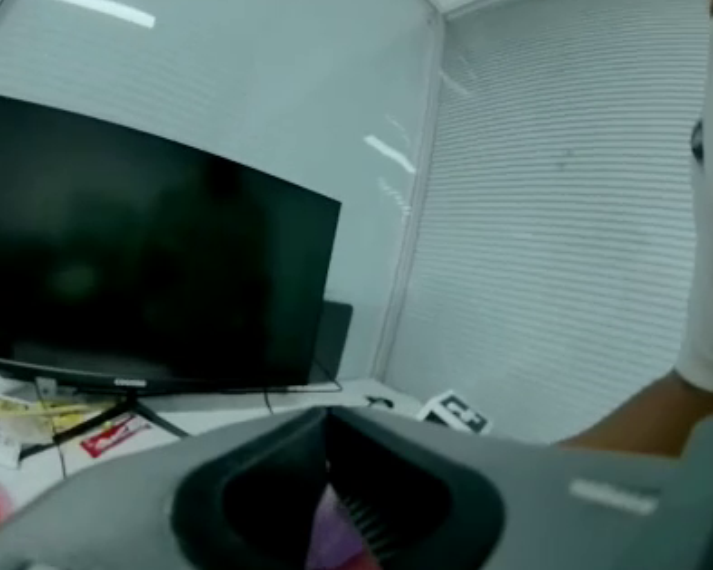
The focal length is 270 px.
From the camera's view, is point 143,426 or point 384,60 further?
point 384,60

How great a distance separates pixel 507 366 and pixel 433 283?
1.175 feet

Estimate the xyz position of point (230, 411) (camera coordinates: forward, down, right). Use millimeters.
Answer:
(535, 286, -271)

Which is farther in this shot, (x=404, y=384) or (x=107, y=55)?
(x=404, y=384)

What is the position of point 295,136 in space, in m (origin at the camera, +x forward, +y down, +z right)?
(0.643, -0.390, -0.150)

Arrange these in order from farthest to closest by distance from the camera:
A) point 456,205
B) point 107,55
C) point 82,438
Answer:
1. point 456,205
2. point 107,55
3. point 82,438

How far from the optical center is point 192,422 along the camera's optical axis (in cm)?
44.9

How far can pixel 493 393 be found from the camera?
75.3 centimetres

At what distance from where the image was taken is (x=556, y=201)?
2.314 ft

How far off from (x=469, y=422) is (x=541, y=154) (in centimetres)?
85.9

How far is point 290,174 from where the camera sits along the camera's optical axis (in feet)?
2.15

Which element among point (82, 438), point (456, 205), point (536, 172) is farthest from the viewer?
point (456, 205)

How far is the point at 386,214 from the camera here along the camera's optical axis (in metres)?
0.92

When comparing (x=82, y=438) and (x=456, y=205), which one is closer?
(x=82, y=438)

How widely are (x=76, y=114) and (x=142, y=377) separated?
1.356ft

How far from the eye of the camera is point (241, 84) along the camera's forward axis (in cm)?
51.5

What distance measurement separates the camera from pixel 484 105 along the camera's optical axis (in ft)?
2.88

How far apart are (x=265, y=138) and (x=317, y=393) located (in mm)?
713

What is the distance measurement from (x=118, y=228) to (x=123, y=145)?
0.12 metres

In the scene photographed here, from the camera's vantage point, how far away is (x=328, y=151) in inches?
28.42

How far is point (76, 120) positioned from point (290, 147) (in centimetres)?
48.5

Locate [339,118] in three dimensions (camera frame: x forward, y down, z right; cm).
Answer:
(72.5, -49.0, -3.9)

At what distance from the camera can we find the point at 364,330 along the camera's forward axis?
950mm
